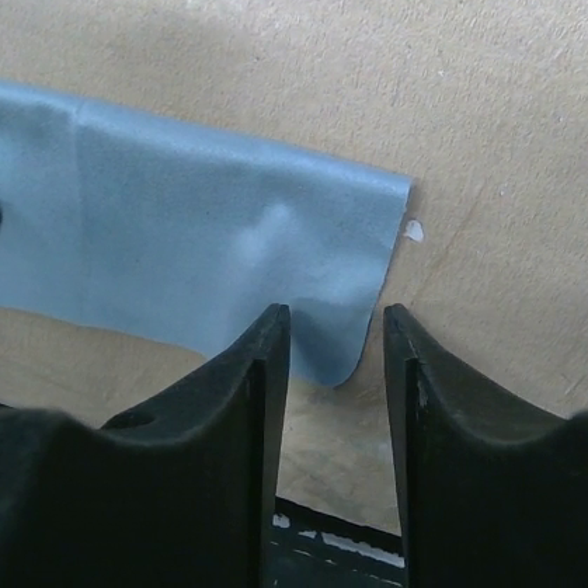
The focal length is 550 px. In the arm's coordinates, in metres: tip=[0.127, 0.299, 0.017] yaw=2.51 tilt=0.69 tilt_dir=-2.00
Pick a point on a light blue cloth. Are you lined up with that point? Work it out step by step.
Light blue cloth: pixel (157, 229)
Where the gripper would land, going straight down: (340, 309)
Error right in the image ≈ -0.052 m
Error up in the image ≈ 0.022 m
Image right, in the arm's axes = (cos(yaw), sin(yaw)) = (cos(2.51), sin(2.51)) = (-0.807, 0.590)
Image up, in the arm's axes = (-sin(yaw), cos(yaw)) = (-0.590, -0.807)
Move = error right · image right + error up · image up = -0.052 · (-0.807, 0.590) + 0.022 · (-0.590, -0.807) = (0.029, -0.048) m
Goal = tip + move = (0.127, 0.299) + (0.029, -0.048) = (0.156, 0.251) m
Length of the move = √(0.029² + (-0.048)²) = 0.056 m
Lined up (within 0.02 m)? 0.056 ≥ 0.02, so no
